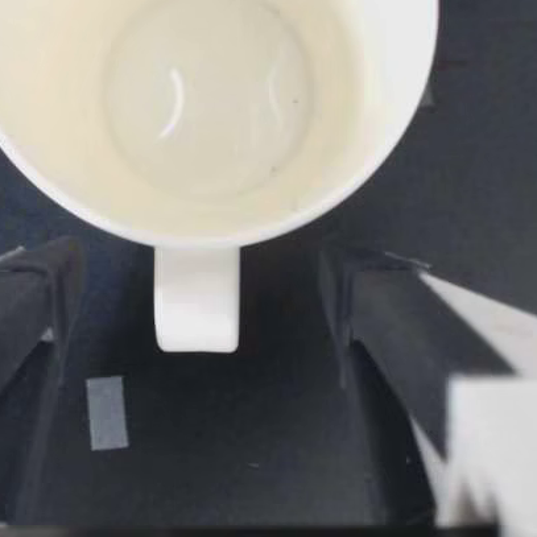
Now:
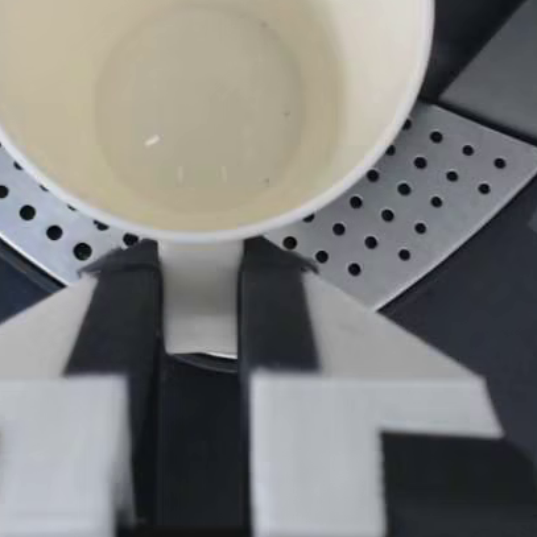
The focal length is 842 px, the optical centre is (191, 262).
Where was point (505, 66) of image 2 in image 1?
out of view
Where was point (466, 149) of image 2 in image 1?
out of view
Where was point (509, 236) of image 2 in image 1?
out of view
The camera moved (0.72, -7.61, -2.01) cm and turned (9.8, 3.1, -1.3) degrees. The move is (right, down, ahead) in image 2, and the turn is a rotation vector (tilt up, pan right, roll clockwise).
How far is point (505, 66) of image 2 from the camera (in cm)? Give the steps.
Match in image 1: out of view, so can't triangulate
Depth by eye ~ 19.2 cm
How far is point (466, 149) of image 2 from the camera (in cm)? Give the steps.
Match in image 1: out of view, so can't triangulate
Depth by eye ~ 23.3 cm
